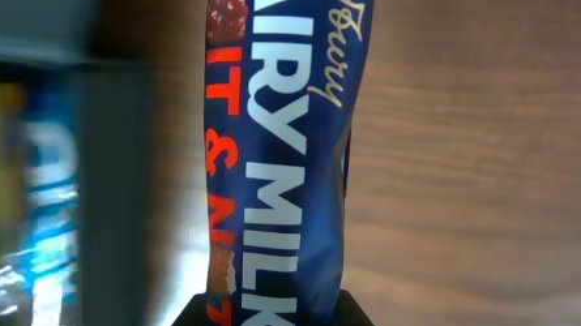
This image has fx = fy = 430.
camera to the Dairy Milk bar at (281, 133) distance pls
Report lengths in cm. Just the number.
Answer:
7.1
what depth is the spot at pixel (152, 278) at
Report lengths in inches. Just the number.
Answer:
9.8
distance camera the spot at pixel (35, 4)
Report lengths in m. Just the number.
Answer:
0.148
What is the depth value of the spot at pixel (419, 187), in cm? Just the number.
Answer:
23.5
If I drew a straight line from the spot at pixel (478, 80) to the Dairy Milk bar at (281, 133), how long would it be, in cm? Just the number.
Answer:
18.5
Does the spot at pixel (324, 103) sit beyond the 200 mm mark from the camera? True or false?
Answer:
False
